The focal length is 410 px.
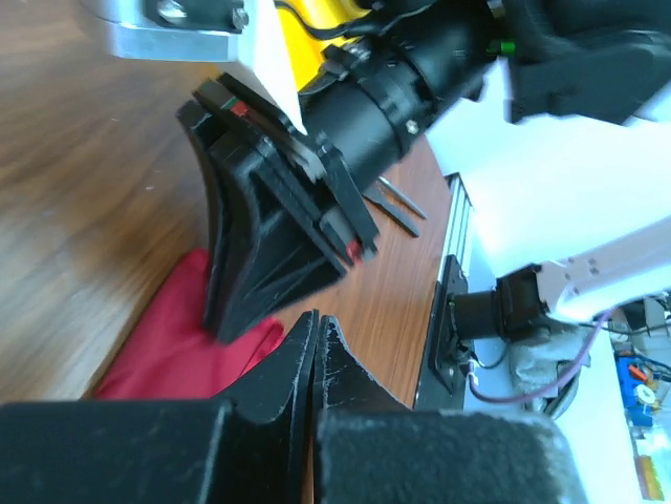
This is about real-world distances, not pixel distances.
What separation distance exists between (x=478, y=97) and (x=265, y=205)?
143mm

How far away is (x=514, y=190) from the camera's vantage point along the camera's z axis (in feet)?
2.407

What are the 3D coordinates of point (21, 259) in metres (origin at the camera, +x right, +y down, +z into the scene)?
(-0.132, 0.002, 0.166)

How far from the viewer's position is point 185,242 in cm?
23.5

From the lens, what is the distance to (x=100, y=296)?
0.621 feet

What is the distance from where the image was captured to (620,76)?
167 mm

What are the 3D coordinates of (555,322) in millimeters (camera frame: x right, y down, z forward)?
(238, 75, 454)

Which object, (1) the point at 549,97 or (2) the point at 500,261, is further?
(2) the point at 500,261

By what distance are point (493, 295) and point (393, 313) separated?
0.162 meters

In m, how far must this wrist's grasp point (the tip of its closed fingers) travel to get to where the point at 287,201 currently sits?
0.051

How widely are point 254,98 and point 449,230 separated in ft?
1.798

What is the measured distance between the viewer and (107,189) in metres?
0.202

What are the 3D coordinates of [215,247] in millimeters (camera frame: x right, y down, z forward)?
(-64, -4, 208)

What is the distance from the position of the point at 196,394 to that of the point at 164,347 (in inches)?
1.29

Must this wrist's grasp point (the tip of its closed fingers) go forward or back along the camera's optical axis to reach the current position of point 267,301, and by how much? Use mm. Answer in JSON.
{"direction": "forward", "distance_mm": 69}

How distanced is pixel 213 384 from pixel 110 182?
12.0 centimetres

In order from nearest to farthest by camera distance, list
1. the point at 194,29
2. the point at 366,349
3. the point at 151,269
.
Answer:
the point at 194,29 → the point at 151,269 → the point at 366,349

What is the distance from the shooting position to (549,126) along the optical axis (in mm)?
639

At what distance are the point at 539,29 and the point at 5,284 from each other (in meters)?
0.236

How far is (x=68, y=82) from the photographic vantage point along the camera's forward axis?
19.6cm

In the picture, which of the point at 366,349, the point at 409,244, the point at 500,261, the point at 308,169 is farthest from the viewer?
the point at 500,261

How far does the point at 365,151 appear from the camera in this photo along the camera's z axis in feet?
0.600

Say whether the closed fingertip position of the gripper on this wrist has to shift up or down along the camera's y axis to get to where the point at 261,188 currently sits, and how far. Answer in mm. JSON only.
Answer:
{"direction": "up", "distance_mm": 50}

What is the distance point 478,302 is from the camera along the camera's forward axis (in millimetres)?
528

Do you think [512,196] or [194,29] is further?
[512,196]

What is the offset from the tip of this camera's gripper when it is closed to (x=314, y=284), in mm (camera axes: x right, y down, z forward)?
(-7, -9, 76)

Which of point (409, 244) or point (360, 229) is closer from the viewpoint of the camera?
point (360, 229)
